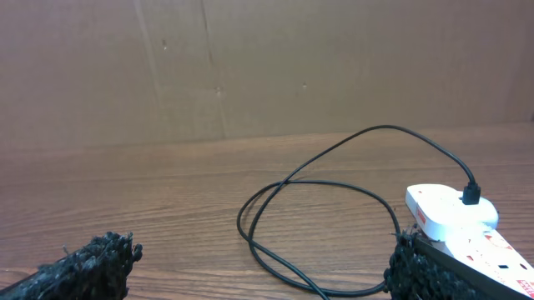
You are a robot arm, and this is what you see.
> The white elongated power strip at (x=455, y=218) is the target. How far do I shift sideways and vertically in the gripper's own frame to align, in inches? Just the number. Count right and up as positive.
[8, -4]
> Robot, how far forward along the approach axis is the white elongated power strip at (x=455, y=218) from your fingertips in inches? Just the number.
6
